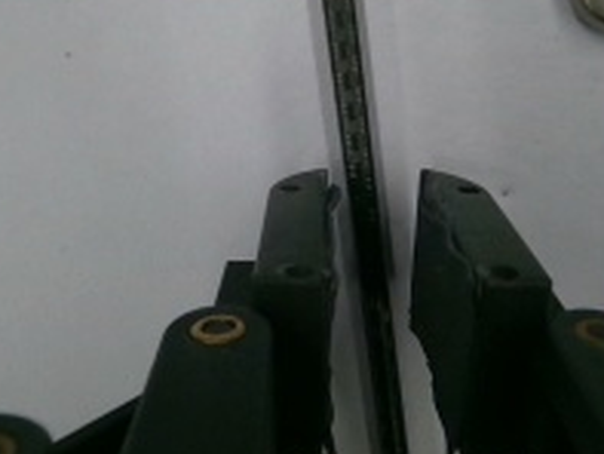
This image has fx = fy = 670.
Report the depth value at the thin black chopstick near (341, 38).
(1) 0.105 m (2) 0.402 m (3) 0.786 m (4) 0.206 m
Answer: (1)
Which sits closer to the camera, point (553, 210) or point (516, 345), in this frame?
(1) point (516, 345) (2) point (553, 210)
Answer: (1)
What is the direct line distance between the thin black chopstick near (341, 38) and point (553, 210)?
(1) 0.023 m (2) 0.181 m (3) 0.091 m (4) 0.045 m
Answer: (4)
